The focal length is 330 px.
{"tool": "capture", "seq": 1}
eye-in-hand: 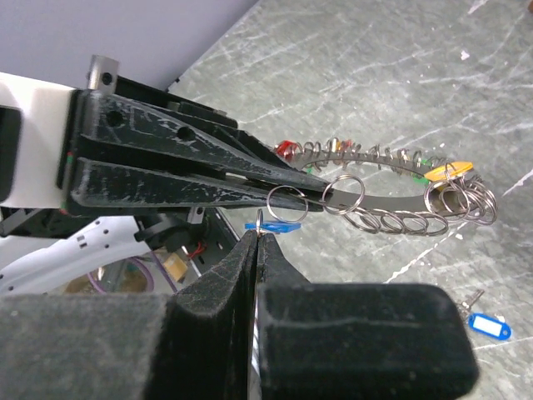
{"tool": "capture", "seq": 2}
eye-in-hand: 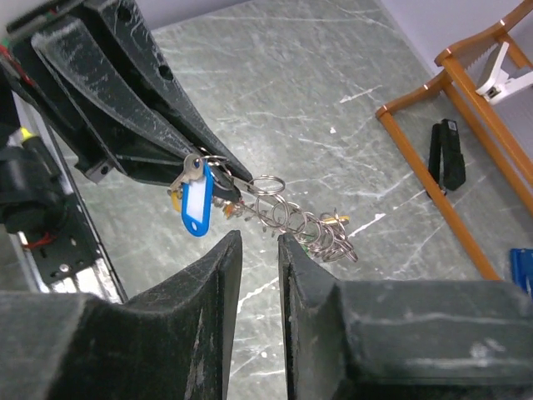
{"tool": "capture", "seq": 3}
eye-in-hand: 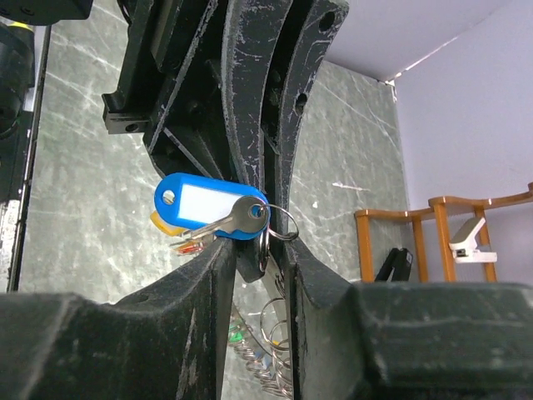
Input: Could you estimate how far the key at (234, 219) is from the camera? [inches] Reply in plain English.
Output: From the viewpoint of this photo, the key at (234, 219) is 5.6 inches away.
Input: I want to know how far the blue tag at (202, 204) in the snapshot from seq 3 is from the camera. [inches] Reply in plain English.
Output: From the lens, the blue tag at (202, 204) in the snapshot from seq 3 is about 5.6 inches away.
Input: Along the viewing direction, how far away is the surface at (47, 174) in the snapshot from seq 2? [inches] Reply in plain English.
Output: The camera sees the surface at (47, 174) in the snapshot from seq 2 at a depth of 15.7 inches.
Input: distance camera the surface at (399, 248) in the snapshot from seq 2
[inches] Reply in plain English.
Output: Relative to the camera, the surface at (399, 248) in the snapshot from seq 2 sits at a depth of 22.3 inches.
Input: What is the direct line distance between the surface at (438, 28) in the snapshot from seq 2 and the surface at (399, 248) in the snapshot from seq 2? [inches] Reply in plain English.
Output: distance from the surface at (438, 28) in the snapshot from seq 2 to the surface at (399, 248) in the snapshot from seq 2 is roughly 17.6 inches
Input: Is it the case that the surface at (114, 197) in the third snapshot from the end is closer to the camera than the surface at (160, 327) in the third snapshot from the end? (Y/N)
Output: N
